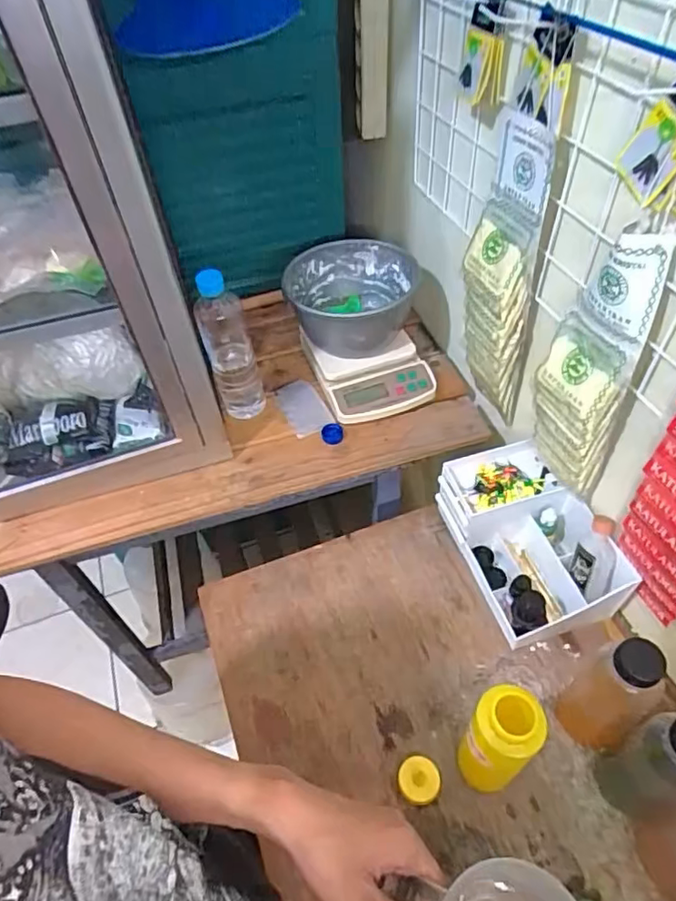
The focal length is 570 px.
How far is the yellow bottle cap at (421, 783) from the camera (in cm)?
60.7
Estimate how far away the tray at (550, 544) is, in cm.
73.5
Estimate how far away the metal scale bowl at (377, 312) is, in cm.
86.1
